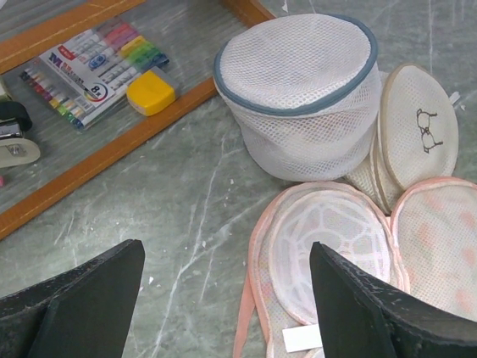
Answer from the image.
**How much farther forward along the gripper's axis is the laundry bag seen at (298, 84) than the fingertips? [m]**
About 0.238 meters.

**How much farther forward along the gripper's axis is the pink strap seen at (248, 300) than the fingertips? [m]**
About 0.086 meters.

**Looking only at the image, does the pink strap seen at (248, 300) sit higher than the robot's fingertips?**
No.

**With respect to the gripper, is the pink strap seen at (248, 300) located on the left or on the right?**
Right.

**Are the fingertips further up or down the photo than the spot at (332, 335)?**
Up.

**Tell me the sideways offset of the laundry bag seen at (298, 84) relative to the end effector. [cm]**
Right: 6.0 centimeters.

